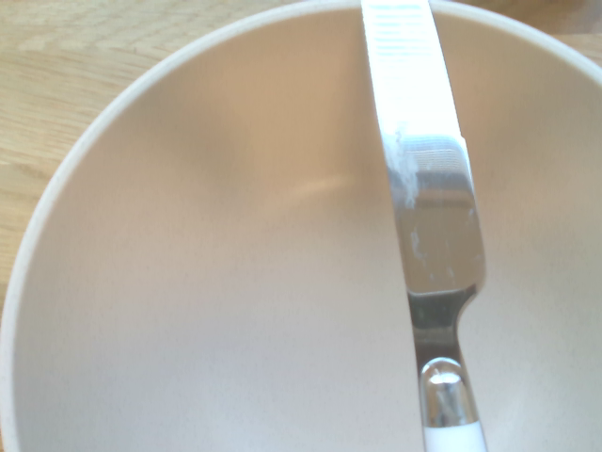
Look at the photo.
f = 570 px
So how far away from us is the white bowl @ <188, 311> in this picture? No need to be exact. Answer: Approx. 9 in.
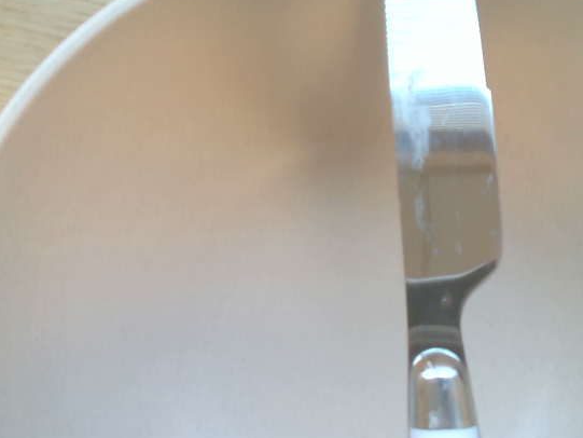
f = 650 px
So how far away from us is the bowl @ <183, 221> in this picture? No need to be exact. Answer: Approx. 9 in.
